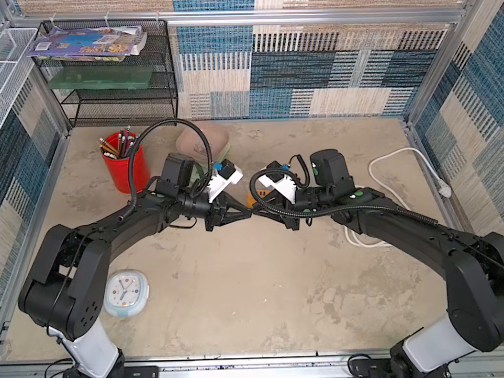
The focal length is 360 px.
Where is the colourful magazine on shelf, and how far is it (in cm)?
(113, 43), 83.0 cm
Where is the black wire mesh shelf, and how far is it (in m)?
(140, 87), 0.951 m
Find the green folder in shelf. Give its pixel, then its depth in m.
(70, 77), 1.008 m
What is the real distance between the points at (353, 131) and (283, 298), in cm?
62.4
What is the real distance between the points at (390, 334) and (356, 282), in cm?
12.7
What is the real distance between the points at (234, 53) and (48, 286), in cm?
81.0
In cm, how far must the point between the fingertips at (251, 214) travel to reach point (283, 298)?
22.9
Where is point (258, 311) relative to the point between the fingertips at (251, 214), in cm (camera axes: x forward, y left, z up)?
2.5, -2.0, -22.9
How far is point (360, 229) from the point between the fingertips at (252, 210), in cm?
25.2
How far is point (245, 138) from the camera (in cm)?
118.9
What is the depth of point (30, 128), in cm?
107.5
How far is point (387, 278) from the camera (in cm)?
89.4
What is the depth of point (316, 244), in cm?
95.5
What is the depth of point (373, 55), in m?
1.089
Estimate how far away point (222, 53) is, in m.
1.080
